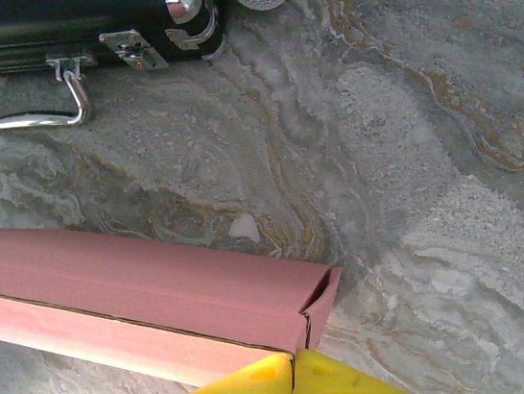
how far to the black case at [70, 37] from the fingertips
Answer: Approximately 24.6 centimetres.
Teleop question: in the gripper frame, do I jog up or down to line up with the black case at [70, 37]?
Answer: Up.
